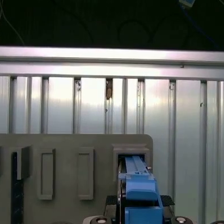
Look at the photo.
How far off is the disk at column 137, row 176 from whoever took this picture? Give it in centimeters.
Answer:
Around 14.4 cm.
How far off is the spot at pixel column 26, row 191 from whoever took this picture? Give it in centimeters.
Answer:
Around 27.0 cm.
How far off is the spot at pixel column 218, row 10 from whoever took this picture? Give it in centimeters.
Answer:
Around 112.3 cm.
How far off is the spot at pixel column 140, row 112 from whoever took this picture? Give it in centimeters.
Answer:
Around 28.4 cm.
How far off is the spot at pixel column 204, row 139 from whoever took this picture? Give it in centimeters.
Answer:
Around 28.0 cm.
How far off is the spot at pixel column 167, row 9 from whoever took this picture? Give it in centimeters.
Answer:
Around 113.1 cm.
